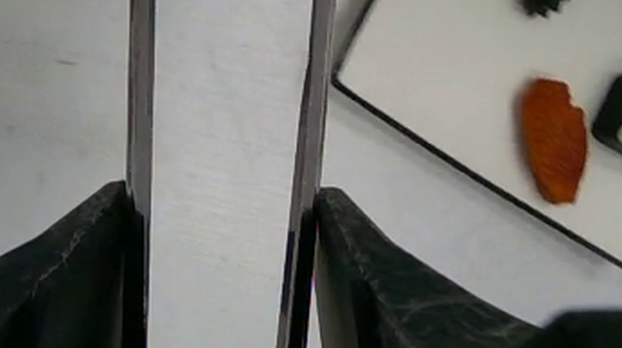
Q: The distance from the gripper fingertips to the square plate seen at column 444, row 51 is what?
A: approximately 9 in
